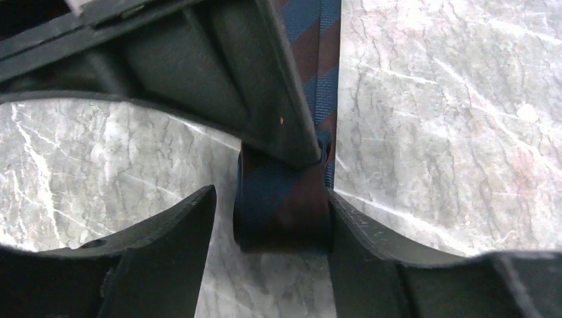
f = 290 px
Operator: From the camera's point of view, which is nearer: pixel [348, 262] or pixel [526, 67]?
Robot: It looks like pixel [348, 262] is nearer.
Operator: Checking: how far is pixel [205, 301] from my camera right now?
Robot: Pixel [205, 301] sits about 15.1 cm away.
Operator: So how far is pixel [205, 301] from pixel [425, 118]?
Robot: approx 15.5 cm
Operator: For this image, is the camera closer to pixel [108, 255] or not, when compared with pixel [273, 65]? True or false?
Robot: true
Operator: Tell me how far into the scene pixel [425, 118] sits, measured from the camera.
Robot: Depth: 15.8 cm.
